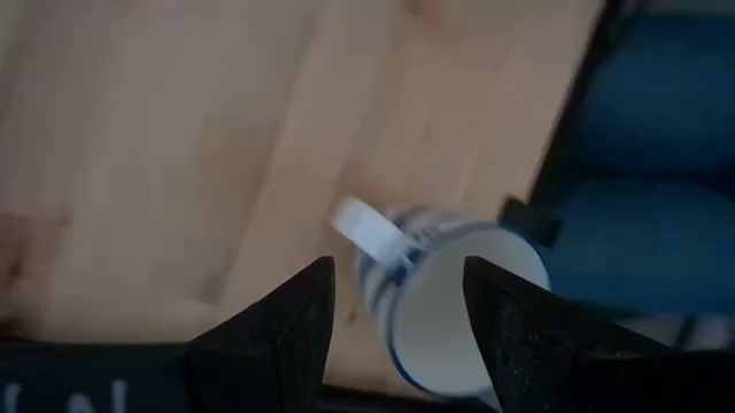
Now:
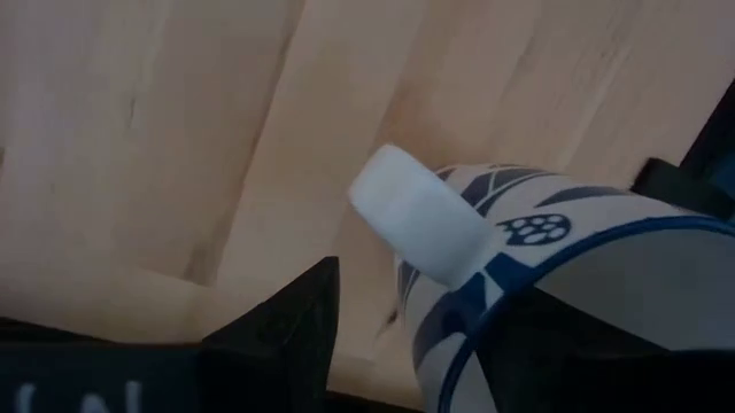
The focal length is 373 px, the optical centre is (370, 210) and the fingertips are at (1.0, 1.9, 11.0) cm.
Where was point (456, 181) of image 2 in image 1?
[389, 216]
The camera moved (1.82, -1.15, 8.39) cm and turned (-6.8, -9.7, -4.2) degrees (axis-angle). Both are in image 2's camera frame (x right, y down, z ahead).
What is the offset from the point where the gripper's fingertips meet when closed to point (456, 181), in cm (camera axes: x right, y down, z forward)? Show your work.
Same point in image 1: (389, 216)
Lens distortion: small
Corrected for the turn = (389, 216) rotated by (6.8, 9.7, 4.2) degrees = (455, 175)
Shift in y = 175 − 181 = -6 px, too small to triangulate
Estimated depth ≈ 13.9 cm
Right of the camera = (x − centre x) × depth / focal length = (456 − 370) × 13.9 / 373 = 3.2 cm
Down from the camera = (y − centre y) × depth / focal length = (181 − 210) × 13.9 / 373 = -1.1 cm
From the fingertips = (right, down, depth) − fingertips = (3.2, -1.1, 13.9) − (1.0, 1.9, 11.0) = (2.2, -3.0, 2.9) cm
Between the fingers? no
